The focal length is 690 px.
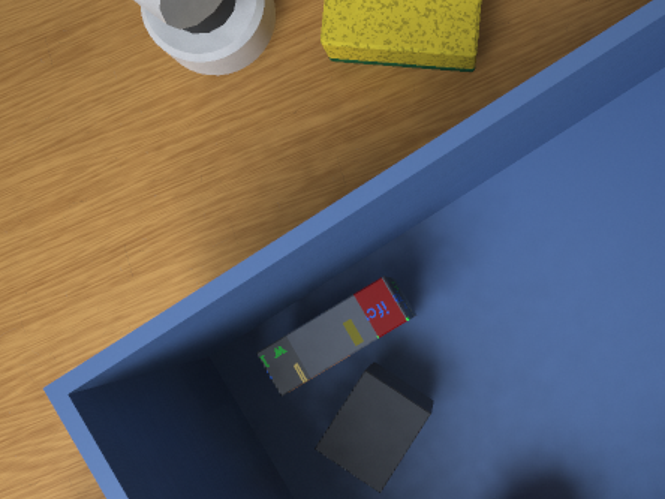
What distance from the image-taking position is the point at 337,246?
34.9cm

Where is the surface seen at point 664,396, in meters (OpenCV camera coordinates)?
(0.212, 0.094, 0.416)

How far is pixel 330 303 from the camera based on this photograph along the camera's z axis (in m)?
0.458

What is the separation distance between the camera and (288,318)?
0.462 meters

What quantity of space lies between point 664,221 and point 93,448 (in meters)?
0.351

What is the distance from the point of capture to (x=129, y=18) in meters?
0.498

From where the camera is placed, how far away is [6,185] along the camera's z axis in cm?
50.6

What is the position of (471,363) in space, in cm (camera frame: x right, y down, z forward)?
(9.0, 7.4, 43.9)

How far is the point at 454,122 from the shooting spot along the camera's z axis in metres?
0.454

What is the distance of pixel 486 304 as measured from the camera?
1.443 ft

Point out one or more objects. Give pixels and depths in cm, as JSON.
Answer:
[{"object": "box", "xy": [336, 334], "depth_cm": 38.1}, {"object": "block", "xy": [375, 426], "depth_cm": 40.1}, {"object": "sponge", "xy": [402, 8], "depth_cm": 43.0}]

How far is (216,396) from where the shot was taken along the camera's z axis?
0.442 metres
